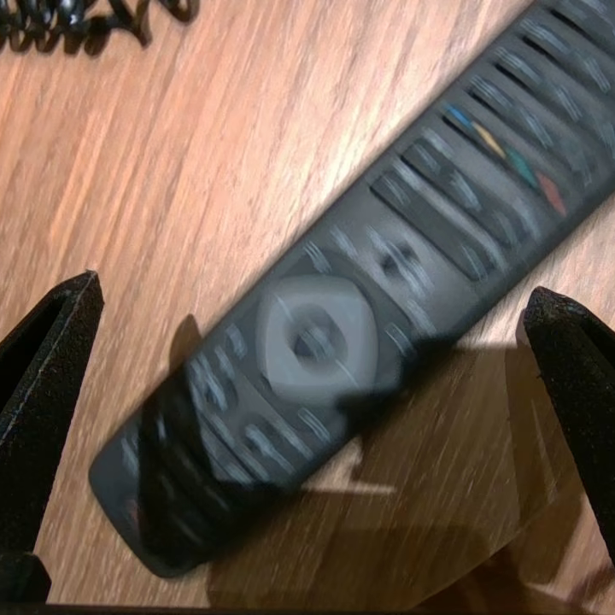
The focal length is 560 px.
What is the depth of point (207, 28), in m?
0.184
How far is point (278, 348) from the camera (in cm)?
14.8
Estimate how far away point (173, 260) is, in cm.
18.3
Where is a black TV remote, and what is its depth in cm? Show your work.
Pixel: (599, 71)
Endpoints: (354, 183), (482, 314)
Size in the image = √((482 - 354)² + (314 - 183)²) = 183 px
Actual size ≈ 4.8 cm
Depth = focal length × actual size / size in the image = 560 × 4.8 / 183 = 14.7 cm
